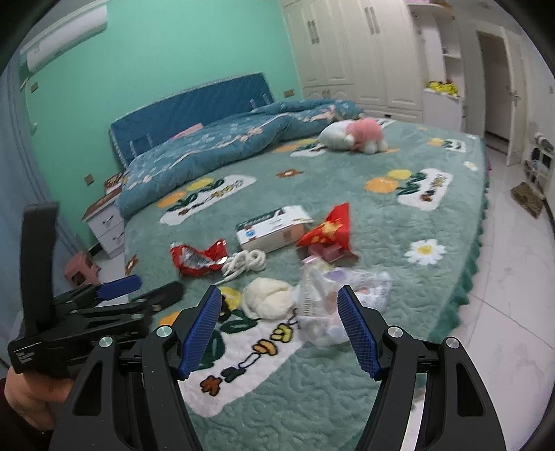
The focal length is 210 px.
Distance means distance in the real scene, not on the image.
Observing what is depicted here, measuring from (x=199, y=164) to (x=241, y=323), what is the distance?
0.780 m

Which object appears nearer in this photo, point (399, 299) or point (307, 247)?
point (399, 299)

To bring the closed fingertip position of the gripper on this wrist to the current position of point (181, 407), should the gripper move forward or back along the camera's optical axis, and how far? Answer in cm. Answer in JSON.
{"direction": "back", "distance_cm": 8.4}

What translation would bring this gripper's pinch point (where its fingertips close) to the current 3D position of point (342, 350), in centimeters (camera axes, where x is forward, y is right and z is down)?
(8.7, 7.5, 9.7)

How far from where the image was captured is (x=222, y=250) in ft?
1.355

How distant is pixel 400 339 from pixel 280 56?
10.014 feet

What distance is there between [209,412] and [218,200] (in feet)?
1.866

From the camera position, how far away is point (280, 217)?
0.412 m

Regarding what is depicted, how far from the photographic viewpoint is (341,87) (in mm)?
2025

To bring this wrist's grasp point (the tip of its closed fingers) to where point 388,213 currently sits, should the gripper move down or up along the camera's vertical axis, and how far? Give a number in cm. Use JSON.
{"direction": "up", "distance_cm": 8.2}

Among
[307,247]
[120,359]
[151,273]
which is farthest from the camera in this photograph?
[151,273]

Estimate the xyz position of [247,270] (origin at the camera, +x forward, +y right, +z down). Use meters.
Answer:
(0.368, -0.052, 0.061)

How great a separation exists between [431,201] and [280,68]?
270.2 cm

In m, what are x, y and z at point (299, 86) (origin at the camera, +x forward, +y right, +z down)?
(2.416, 0.315, -2.033)

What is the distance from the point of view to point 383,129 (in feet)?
3.274

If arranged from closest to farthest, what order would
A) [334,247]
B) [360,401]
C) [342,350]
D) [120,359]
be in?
[120,359], [360,401], [342,350], [334,247]

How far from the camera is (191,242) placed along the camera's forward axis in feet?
1.598

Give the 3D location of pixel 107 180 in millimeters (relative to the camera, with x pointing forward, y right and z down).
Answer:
(1539, -1627, -528)

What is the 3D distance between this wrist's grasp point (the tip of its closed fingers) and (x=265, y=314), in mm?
166

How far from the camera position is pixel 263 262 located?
36.9 cm

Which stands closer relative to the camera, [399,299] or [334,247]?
[399,299]

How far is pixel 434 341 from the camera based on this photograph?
18.4cm

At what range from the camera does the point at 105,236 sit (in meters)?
1.396

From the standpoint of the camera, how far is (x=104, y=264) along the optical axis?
146.9cm

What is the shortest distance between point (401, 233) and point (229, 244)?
1.139 feet

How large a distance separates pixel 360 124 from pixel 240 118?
4.143ft

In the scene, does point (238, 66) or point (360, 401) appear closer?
point (360, 401)
